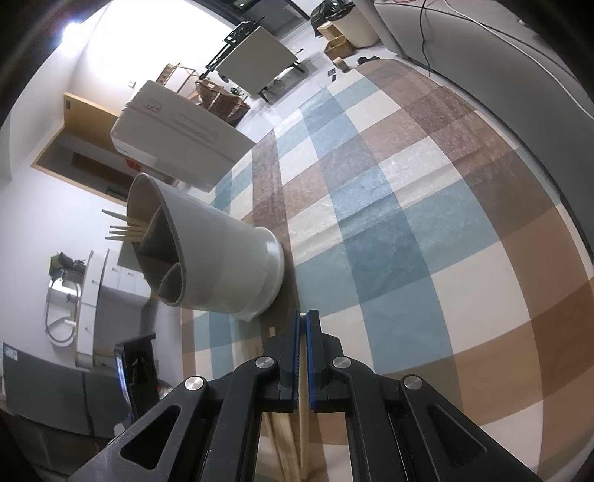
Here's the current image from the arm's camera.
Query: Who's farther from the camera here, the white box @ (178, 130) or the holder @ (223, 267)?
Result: the white box
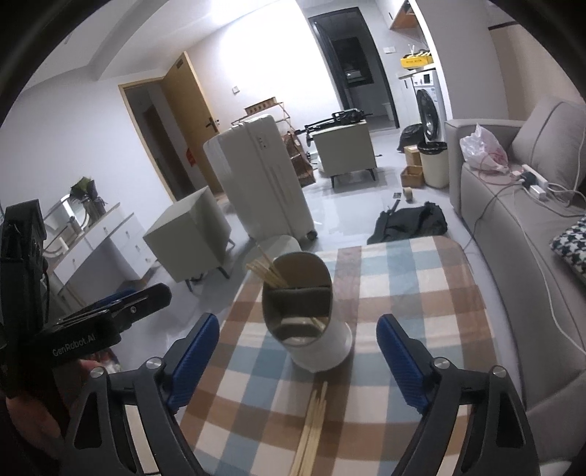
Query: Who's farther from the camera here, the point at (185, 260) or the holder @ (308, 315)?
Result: the point at (185, 260)
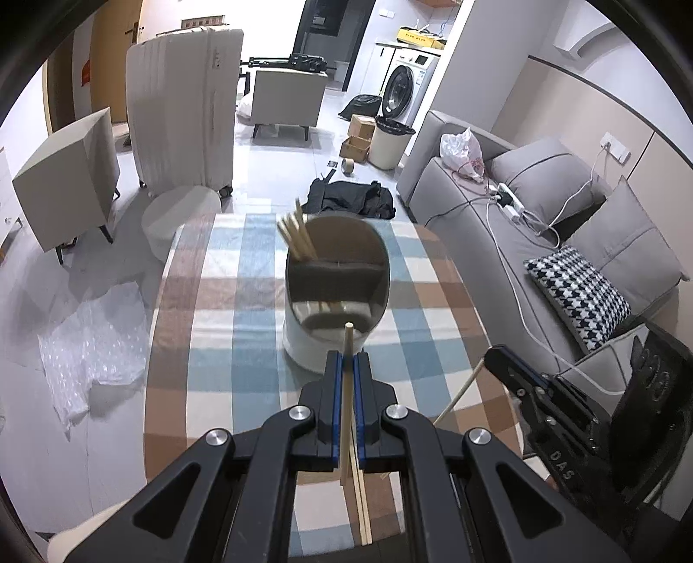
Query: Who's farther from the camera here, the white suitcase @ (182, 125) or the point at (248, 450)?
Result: the white suitcase @ (182, 125)
